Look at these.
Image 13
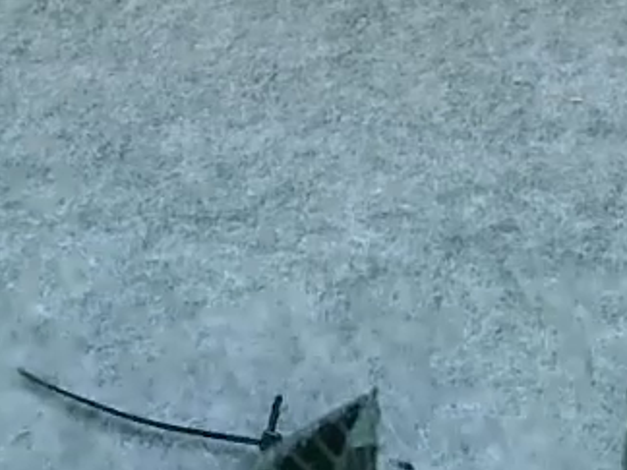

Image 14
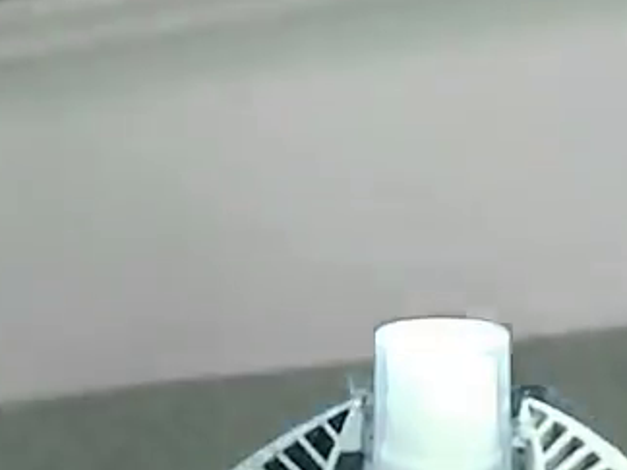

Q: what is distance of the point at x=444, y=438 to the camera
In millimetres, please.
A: About 119mm
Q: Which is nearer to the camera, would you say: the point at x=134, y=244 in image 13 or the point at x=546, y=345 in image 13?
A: The point at x=546, y=345 in image 13
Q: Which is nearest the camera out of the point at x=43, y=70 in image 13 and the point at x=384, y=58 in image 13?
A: The point at x=384, y=58 in image 13
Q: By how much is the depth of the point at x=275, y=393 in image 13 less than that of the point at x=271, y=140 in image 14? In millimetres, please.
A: 303mm
